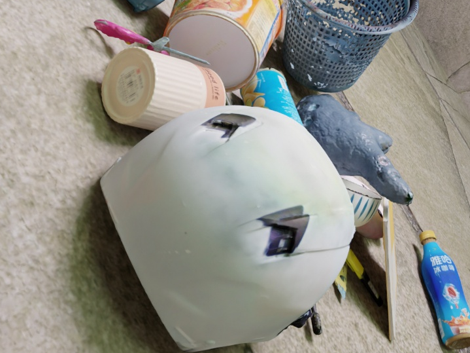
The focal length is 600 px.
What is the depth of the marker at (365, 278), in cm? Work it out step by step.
Opposite edges: (348, 255), (382, 305)
Physical span across the view ~ 8.8 cm
Apparent span = sqrt((382 - 348)**2 + (305 - 255)**2) = 60 px
Depth = focal length * physical span / apparent span = 600 * 8.8 / 60 = 88.0 cm
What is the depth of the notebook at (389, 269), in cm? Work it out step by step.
Opposite edges: (386, 198), (392, 341)
Physical span across the view ~ 21.4 cm
Apparent span = sqrt((392 - 386)**2 + (341 - 198)**2) = 143 px
Depth = focal length * physical span / apparent span = 600 * 21.4 / 143 = 89.8 cm
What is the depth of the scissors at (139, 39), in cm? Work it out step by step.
Opposite edges: (97, 30), (207, 61)
Physical span across the view ~ 12.8 cm
Apparent span = sqrt((207 - 97)**2 + (61 - 30)**2) = 114 px
Depth = focal length * physical span / apparent span = 600 * 12.8 / 114 = 67.4 cm
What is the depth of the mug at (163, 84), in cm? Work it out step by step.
Opposite edges: (105, 69), (225, 105)
Physical span across the view ~ 13.4 cm
Apparent span = sqrt((225 - 105)**2 + (105 - 69)**2) = 125 px
Depth = focal length * physical span / apparent span = 600 * 13.4 / 125 = 64.3 cm
